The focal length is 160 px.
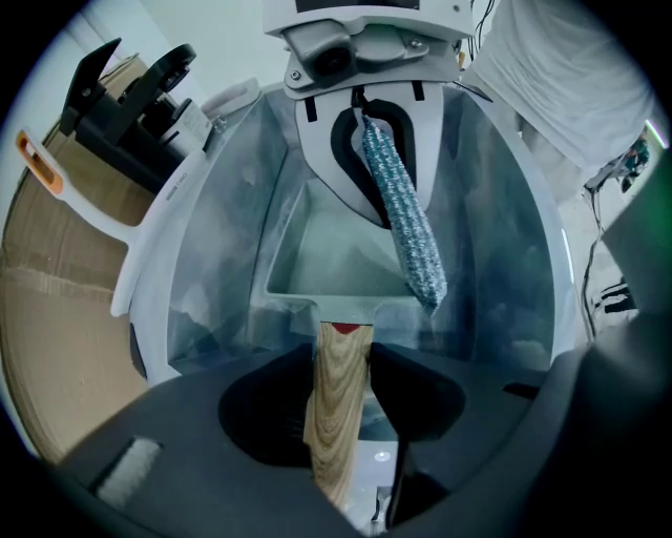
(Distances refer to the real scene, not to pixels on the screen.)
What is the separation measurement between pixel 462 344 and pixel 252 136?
16.72 inches

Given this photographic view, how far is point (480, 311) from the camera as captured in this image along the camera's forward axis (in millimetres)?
165

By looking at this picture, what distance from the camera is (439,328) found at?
0.180 m

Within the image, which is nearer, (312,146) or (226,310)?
(312,146)

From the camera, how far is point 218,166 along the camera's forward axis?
143mm

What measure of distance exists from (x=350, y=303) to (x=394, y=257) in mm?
84

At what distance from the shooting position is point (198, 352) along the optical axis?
0.131 m

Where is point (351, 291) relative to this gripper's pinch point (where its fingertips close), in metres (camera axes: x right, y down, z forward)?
(0.005, -0.030, 0.048)

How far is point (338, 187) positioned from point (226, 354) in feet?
0.714

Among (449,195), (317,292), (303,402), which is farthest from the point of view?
(449,195)

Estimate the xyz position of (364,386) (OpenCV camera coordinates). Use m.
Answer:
(0.017, 0.077, 0.088)

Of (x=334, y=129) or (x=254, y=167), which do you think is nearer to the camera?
(x=334, y=129)

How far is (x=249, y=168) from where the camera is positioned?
19.6 centimetres

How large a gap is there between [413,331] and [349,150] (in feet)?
0.682

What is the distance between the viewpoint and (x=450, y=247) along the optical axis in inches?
7.80

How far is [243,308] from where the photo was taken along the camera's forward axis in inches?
8.51

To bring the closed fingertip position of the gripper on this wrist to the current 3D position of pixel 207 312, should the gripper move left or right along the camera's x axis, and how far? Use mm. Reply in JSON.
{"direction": "left", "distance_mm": 160}

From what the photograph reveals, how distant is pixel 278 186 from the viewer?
0.901 feet

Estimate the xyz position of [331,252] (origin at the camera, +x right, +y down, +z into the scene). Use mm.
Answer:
(-8, -19, 189)

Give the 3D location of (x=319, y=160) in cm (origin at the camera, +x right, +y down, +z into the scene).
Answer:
(-1.3, -7.5, 9.7)

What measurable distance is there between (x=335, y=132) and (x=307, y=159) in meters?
0.026

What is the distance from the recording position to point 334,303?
121mm

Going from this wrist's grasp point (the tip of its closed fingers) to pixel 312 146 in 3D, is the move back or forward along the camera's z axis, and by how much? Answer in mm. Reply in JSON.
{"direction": "back", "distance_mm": 20}

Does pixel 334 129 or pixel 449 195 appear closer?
pixel 334 129

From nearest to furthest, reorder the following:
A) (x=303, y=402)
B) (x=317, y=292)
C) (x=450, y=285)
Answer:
(x=303, y=402)
(x=317, y=292)
(x=450, y=285)

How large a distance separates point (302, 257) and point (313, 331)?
0.338ft

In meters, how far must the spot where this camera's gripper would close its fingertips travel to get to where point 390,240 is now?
0.128
